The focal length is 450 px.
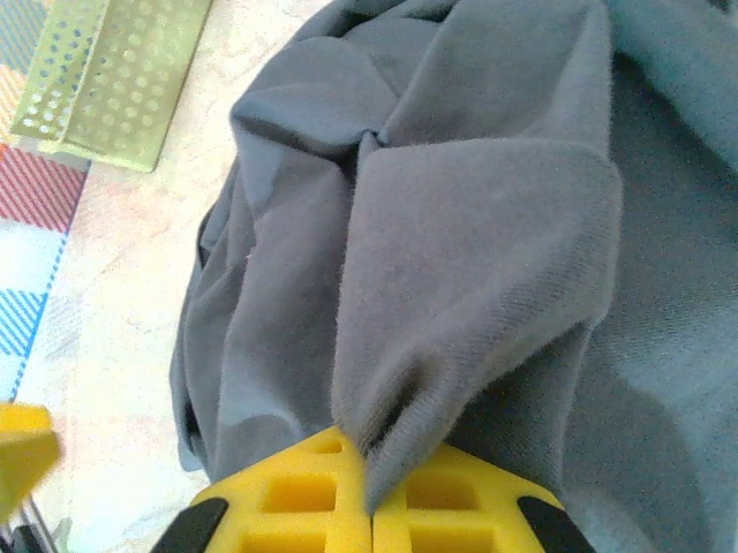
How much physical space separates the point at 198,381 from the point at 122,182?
1.139ft

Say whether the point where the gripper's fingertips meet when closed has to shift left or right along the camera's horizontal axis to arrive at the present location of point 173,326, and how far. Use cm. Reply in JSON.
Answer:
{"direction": "left", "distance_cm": 15.2}

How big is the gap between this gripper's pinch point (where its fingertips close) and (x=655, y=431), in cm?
6.9

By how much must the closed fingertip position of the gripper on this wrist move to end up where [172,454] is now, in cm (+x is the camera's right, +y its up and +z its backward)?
(-13.8, -9.1, -22.9)

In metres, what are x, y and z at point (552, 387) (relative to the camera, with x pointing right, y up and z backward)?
(0.034, -0.020, -0.082)

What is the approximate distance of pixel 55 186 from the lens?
0.59 m

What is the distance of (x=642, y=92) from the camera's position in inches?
4.71

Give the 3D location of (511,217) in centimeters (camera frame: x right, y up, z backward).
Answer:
(2.5, 1.1, -7.8)

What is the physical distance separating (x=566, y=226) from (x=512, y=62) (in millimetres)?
80

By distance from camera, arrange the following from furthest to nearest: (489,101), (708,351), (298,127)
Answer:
(298,127) → (489,101) → (708,351)

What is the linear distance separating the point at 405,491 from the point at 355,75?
159 mm

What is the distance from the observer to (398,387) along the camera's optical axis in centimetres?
6.8

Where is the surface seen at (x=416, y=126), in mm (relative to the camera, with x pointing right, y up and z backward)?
(17, 48, -144)

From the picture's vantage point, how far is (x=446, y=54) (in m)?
0.14

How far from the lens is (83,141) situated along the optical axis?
38.7cm

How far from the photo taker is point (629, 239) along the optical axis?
0.11 metres

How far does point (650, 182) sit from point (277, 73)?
0.505ft

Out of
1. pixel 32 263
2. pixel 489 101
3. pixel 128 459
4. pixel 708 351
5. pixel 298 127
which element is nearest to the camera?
pixel 708 351

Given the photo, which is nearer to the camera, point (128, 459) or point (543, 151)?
point (543, 151)

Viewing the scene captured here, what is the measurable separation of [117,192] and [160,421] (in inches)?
10.82

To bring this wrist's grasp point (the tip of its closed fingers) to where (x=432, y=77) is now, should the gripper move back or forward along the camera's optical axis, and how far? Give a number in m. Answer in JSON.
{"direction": "forward", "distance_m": 0.048}

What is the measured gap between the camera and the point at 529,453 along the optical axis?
0.265 ft

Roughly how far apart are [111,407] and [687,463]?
421 mm

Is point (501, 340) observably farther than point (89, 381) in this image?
No

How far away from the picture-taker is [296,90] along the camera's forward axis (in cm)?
18.2

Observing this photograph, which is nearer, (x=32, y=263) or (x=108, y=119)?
(x=108, y=119)

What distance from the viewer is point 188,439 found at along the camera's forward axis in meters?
0.26
